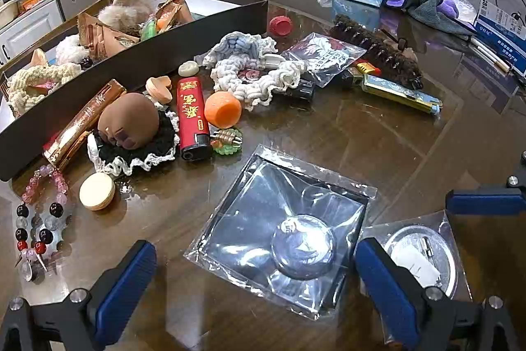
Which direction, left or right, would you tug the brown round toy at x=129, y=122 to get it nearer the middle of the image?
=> right
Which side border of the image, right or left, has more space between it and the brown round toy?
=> right
